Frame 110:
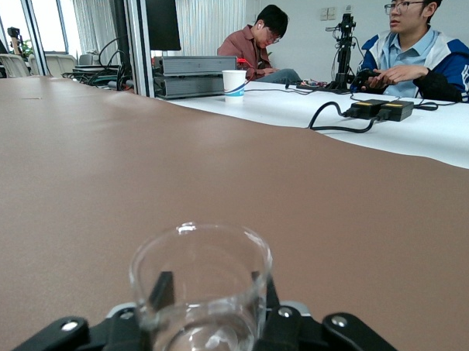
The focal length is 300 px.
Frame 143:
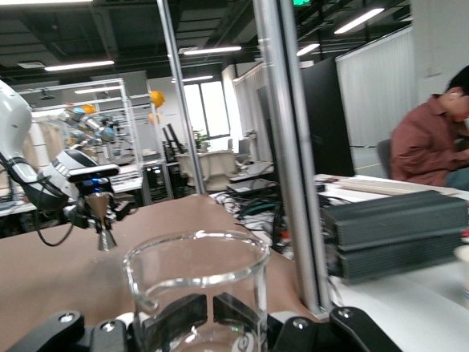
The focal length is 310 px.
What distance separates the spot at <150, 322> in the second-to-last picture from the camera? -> 12.1 cm.
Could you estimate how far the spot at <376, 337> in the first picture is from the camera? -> I'd say 9.8 cm.
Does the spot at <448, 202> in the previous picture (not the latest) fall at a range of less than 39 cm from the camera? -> Yep.
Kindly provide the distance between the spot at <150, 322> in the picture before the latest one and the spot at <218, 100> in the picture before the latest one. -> Straight line: 82.7 cm.
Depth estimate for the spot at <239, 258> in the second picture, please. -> 13.8 cm or so.
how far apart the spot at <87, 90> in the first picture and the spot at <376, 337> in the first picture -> Approximately 115.8 cm.
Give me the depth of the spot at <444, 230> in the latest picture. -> It's 57.2 cm away.
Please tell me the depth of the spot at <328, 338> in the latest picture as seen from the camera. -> Its depth is about 10.1 cm.
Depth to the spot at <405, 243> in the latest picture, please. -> Depth: 57.6 cm.
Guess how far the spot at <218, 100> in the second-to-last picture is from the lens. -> The camera is 89.8 cm from the spot at <218, 100> in the second-to-last picture.
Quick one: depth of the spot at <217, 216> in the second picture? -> It's 116.0 cm away.
